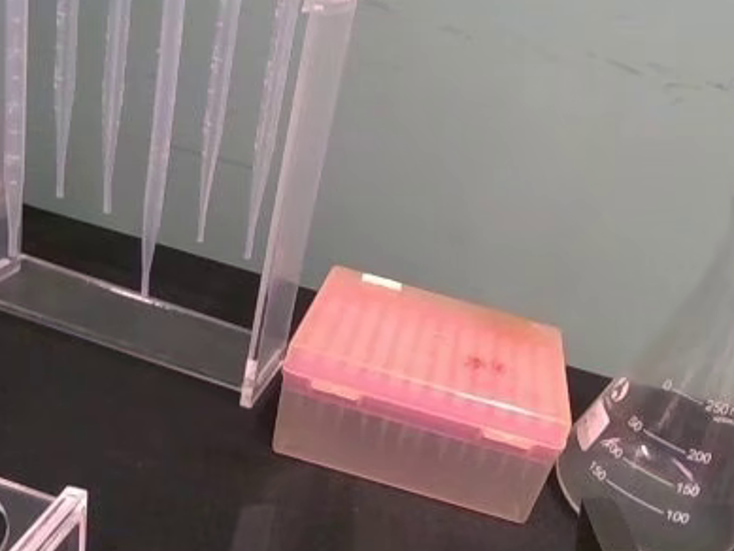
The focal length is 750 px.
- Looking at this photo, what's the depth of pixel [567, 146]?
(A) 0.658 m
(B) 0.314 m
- A
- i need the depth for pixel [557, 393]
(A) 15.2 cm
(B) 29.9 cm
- B
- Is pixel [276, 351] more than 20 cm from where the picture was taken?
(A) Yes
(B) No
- A
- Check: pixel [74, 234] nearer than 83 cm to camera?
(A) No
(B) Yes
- B
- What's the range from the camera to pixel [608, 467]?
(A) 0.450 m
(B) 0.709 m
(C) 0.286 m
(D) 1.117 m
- C
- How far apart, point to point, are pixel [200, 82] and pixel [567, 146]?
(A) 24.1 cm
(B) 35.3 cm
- B
